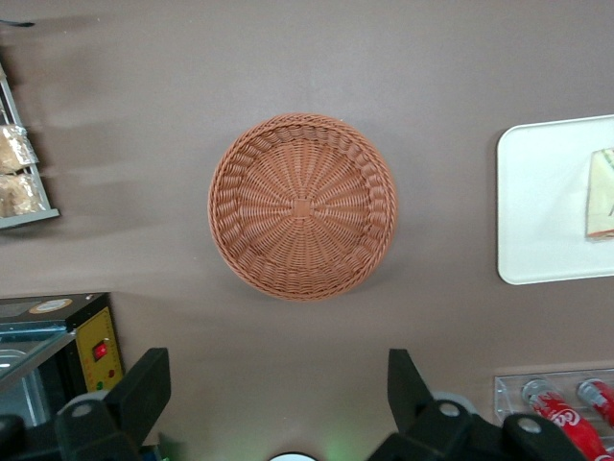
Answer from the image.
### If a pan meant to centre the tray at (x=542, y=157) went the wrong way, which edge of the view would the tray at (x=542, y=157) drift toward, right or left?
right

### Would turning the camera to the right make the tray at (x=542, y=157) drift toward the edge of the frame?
no

